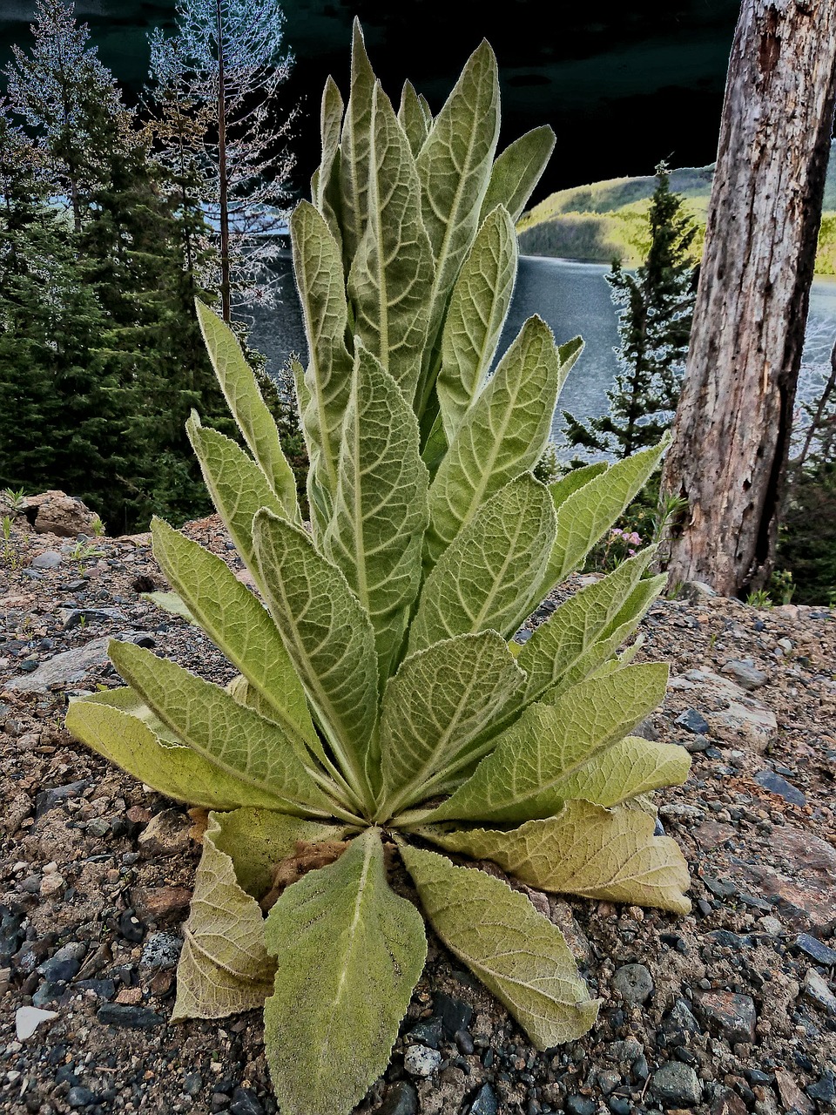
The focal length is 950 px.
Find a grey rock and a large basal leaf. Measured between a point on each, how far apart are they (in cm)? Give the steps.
Grey rock: at (128, 1017), depth ≈ 64.7 cm
Large basal leaf: at (457, 170), depth ≈ 70.7 cm
Difference in the image plane ≈ 64.3 cm
Depth difference = 70.7 - 64.7 = 6.0 cm
Distance = √(difference in the image plane² + depth difference²) = √(64.3² + 6.0²) = 64.6 cm
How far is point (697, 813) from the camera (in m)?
0.945
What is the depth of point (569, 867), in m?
0.744
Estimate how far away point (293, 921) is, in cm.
65.1
